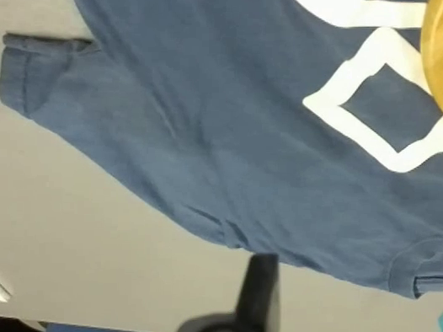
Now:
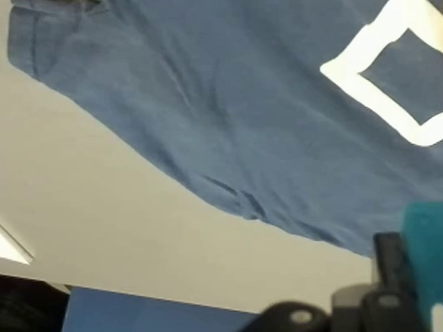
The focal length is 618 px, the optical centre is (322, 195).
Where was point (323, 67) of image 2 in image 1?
[306, 100]
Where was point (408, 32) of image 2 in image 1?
[385, 67]
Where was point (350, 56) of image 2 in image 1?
[331, 89]
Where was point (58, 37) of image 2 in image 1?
[49, 76]
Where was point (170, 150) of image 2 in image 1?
[156, 182]
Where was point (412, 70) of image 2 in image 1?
[389, 101]
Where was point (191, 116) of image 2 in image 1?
[177, 149]
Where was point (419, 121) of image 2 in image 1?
[397, 149]
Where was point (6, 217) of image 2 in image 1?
out of view
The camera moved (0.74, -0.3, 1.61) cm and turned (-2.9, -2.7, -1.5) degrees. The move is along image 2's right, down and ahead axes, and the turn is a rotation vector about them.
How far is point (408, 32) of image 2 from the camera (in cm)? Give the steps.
In image 1: (385, 67)
Lens distortion: small
Without the rotation = (385, 67) rotated by (2.9, 2.7, 1.5) degrees = (419, 35)
Shift in x = 419 - 408 = 11 px
Pixels from centre = 419 - 322 = 97 px
Depth = (focal length * move right - pixels from centre * move ahead) / shift = (618 * 0.74 - 97 * 1.61) / 11 = (457.32 - 156.17) / 11 = 301.15 / 11 = 27.4 cm
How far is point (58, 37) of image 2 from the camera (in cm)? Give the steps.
In image 1: (49, 76)
Lens distortion: small
Without the rotation = (49, 76) rotated by (2.9, 2.7, 1.5) degrees = (84, 39)
Shift in x = 84 - 58 = 26 px
Pixels from centre = 84 - 322 = -238 px
Depth = (focal length * move right - pixels from centre * move ahead) / shift = (618 * 0.74 - (-238) * 1.61) / 26 = (457.32 - (-383.18)) / 26 = 840.5 / 26 = 32.3 cm
